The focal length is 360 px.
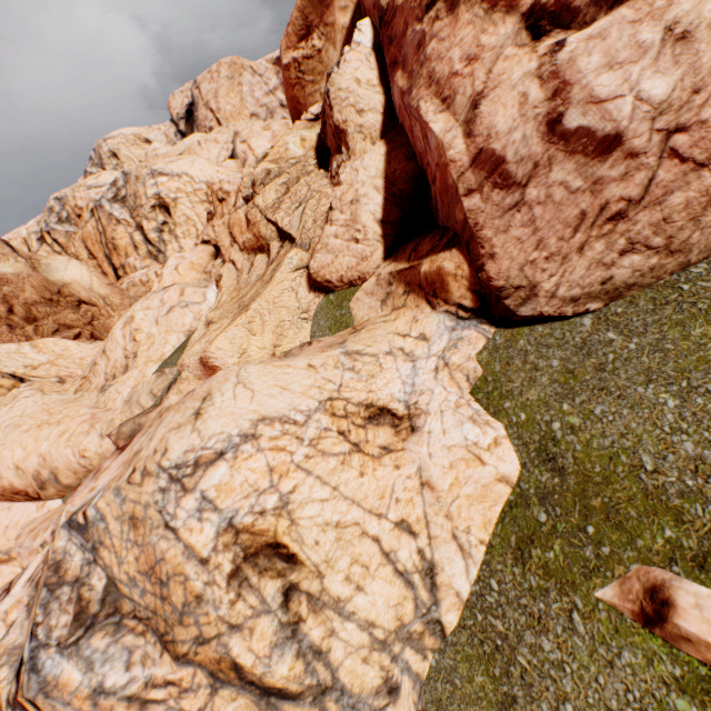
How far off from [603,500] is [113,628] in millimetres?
4724

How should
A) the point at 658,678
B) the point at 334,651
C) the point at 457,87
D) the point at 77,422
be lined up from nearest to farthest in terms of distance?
the point at 658,678, the point at 334,651, the point at 457,87, the point at 77,422

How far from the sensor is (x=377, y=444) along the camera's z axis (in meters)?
4.11

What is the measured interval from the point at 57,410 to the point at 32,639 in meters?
9.13

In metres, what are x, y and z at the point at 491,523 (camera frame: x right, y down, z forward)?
(1.40, 1.73, 3.66)

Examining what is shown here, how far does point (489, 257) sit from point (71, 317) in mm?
25144

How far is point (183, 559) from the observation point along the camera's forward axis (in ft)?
10.4

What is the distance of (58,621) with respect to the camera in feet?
11.2

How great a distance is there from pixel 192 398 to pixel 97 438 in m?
6.99

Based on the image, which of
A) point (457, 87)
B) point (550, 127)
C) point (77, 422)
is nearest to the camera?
point (550, 127)

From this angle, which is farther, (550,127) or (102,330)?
(102,330)

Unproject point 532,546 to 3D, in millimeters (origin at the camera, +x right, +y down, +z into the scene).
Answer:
(1668, 1793, 3346)

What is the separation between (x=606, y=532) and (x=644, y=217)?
2971mm

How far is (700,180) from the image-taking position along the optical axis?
321 centimetres

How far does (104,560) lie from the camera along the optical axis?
3.56 metres

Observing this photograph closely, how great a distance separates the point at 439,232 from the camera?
16.8 ft

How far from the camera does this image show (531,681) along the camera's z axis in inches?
117

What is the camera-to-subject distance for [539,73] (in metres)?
3.54

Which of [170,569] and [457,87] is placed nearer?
[170,569]

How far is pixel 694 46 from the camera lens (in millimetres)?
3025

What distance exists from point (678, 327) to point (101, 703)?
604 centimetres

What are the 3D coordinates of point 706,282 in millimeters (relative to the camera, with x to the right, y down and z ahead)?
(3214, -667, 3260)

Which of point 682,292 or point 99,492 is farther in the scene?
point 99,492
